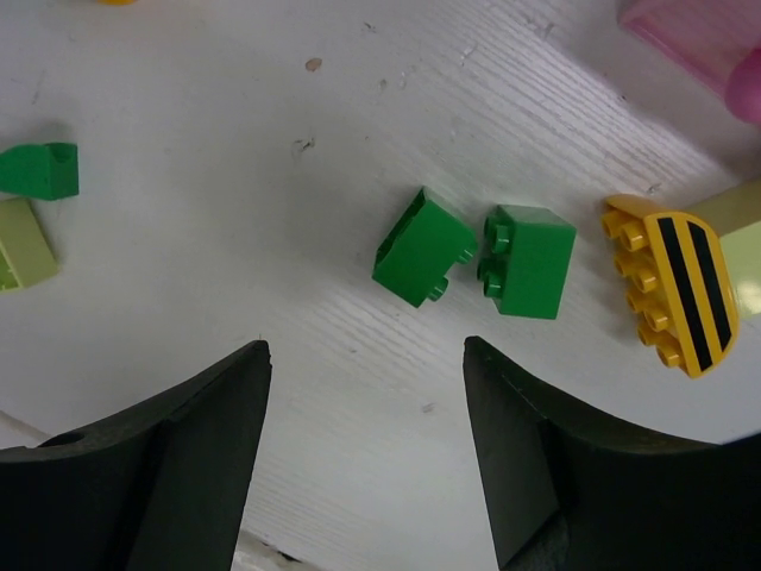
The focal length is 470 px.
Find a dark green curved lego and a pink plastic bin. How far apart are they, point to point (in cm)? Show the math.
Dark green curved lego: pixel (429, 240), depth ≈ 14.9 cm
Pink plastic bin: pixel (711, 36), depth ≈ 13.1 cm
Difference in the image plane ≈ 9.6 cm
Depth difference = 14.9 - 13.1 = 1.8 cm
Total distance = √(difference in the image plane² + depth difference²) = √(9.6² + 1.8²) = 9.8 cm
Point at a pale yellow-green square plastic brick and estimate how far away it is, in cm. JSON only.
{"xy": [27, 262], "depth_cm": 17.3}
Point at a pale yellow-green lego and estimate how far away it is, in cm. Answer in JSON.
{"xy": [730, 213], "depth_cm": 15.4}
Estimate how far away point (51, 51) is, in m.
0.16
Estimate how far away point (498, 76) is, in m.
0.16
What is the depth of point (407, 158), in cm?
17.0
